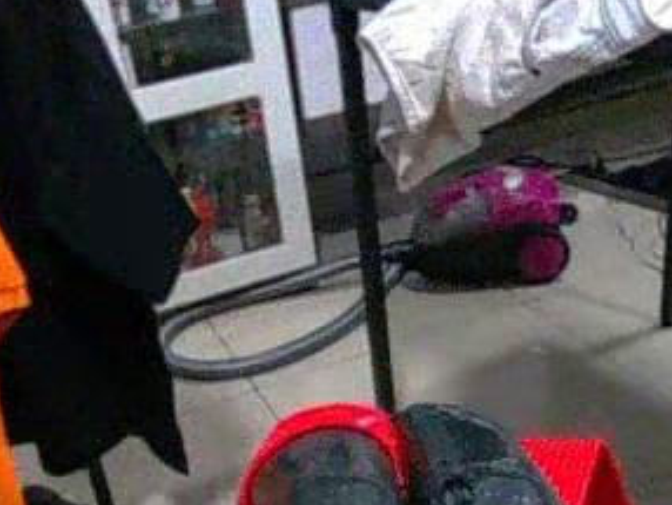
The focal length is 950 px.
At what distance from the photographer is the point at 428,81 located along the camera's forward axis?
33.55 inches

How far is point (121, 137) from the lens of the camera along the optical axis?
0.956 meters

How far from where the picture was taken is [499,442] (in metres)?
0.083

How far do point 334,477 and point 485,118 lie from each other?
77.3 cm

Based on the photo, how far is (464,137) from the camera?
0.913 m

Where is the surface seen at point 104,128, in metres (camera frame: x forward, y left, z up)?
(0.939, 0.226, 0.120)

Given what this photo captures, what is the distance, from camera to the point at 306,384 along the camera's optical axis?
61.07 inches

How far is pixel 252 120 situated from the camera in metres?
1.714

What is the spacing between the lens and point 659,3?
70.3 cm

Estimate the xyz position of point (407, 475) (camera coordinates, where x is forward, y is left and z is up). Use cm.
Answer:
(8.3, -0.6, -2.0)

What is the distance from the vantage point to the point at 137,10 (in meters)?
1.601

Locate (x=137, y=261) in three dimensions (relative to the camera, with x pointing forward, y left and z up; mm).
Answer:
(963, 202, -11)

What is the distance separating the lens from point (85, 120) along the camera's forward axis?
3.047 ft
